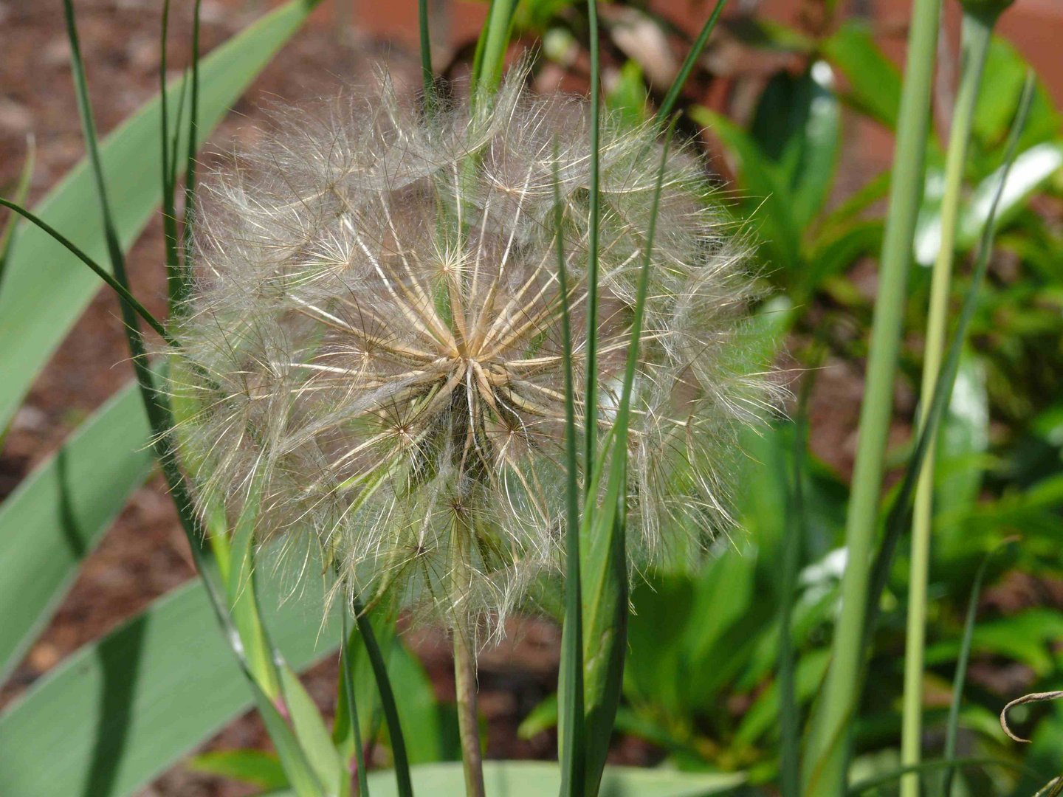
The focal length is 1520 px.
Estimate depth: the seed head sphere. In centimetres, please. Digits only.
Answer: 26.6
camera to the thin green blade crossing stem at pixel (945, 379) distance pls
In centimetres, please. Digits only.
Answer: 23.8
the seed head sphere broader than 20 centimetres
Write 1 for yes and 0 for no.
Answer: 0
